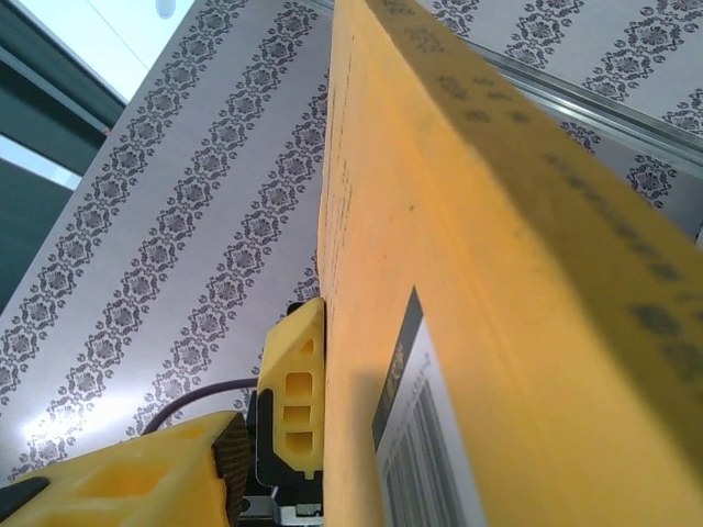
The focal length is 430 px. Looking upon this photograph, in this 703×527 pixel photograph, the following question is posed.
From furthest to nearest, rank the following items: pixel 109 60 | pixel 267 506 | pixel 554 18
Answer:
pixel 109 60
pixel 554 18
pixel 267 506

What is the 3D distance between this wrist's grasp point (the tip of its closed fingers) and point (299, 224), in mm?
648

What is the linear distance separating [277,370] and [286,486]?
46 mm

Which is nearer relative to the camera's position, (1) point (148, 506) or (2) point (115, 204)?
(1) point (148, 506)

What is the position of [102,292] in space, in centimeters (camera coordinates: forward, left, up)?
(72.4, 42.0, -4.1)

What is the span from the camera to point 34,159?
1.88 m

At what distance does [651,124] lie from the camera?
2.262ft

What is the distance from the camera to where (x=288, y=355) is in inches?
6.19

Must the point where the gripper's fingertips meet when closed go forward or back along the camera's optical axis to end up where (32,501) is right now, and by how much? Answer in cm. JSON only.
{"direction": "back", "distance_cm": 3.5}

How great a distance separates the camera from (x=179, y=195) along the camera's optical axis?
74.3 centimetres

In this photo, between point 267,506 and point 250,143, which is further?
point 250,143

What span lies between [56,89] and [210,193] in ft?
7.00

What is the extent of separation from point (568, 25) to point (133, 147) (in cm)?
72.4

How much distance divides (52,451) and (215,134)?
589 millimetres

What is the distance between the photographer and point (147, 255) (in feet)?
2.40

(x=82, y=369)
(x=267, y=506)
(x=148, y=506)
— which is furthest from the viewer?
(x=82, y=369)

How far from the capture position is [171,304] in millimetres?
716

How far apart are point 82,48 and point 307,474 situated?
2660 millimetres

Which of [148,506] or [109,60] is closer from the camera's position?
[148,506]

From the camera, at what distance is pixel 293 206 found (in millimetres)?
731

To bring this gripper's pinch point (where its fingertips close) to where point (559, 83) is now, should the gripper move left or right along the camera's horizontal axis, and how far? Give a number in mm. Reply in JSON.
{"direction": "right", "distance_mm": 343}

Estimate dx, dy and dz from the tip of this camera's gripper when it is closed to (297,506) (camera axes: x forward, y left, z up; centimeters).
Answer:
(7.2, 2.2, -5.7)

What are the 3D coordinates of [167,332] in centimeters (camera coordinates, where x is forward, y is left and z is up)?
(70.9, 30.3, -10.5)

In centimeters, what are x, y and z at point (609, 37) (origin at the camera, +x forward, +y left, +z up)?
(59.5, -35.9, 32.1)

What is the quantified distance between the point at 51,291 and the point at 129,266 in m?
0.14

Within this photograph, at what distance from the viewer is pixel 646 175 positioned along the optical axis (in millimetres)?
709

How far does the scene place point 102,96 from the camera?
2.41m
